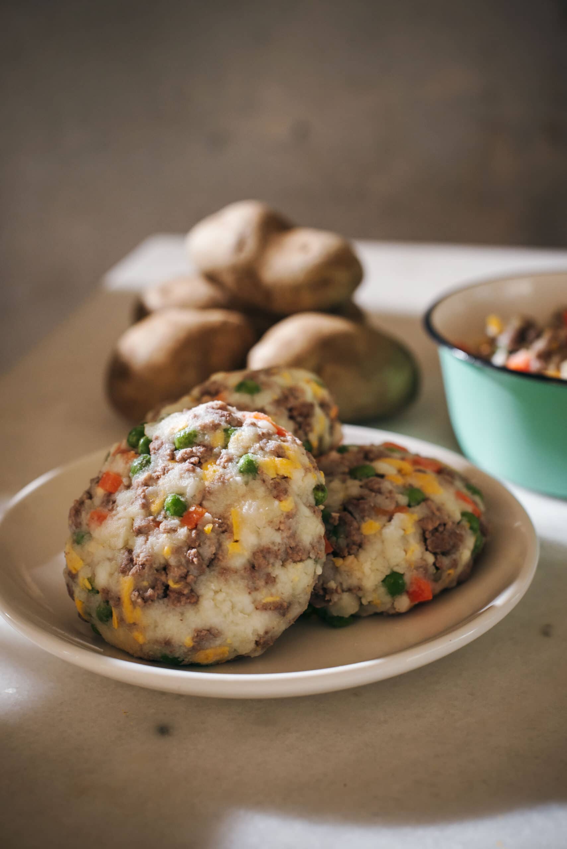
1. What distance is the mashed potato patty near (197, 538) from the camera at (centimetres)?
39.4 cm
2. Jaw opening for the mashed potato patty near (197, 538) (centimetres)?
9.2 cm
